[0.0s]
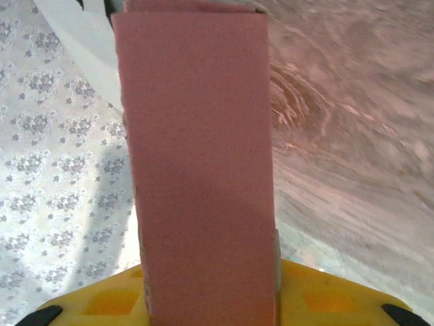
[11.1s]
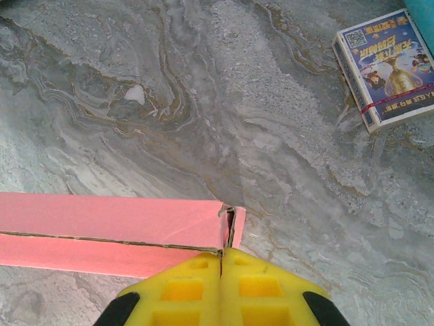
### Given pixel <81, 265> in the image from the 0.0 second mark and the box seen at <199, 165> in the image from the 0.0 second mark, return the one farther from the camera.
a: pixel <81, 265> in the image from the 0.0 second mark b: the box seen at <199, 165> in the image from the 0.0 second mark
a

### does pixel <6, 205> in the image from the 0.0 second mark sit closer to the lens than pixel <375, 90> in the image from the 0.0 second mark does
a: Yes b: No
b

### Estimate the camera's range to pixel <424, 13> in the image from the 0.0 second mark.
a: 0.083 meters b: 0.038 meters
a

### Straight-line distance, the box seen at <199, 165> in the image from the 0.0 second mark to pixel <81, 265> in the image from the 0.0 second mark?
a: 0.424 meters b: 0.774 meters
b

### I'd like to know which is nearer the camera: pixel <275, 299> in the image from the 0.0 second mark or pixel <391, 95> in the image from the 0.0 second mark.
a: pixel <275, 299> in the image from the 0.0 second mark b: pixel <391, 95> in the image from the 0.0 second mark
a

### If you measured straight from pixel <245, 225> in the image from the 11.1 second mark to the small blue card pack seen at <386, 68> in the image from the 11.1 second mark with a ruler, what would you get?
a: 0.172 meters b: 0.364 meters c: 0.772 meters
a

